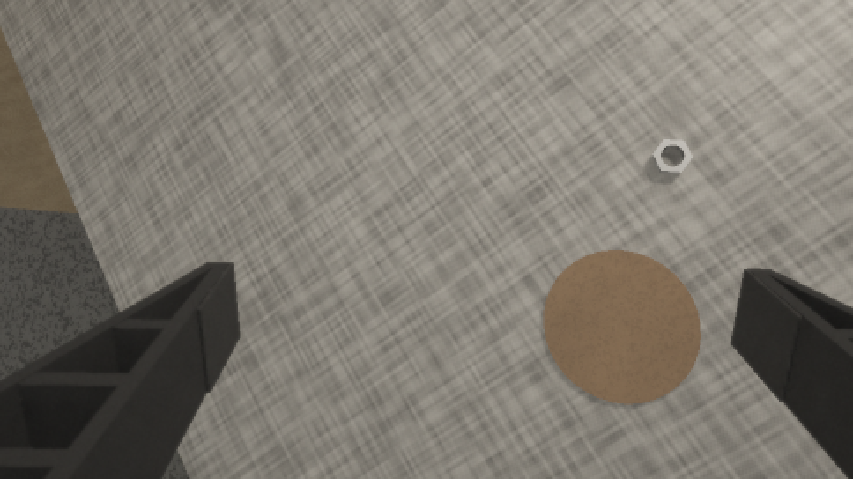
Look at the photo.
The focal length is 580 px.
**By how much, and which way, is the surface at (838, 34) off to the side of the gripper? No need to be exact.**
Something like 230mm to the right.

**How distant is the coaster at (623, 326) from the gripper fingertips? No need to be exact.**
I'd put it at 289mm.

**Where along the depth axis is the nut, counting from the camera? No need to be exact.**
Depth: 352mm.

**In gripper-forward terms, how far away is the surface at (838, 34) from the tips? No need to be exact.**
267mm along the approach axis.

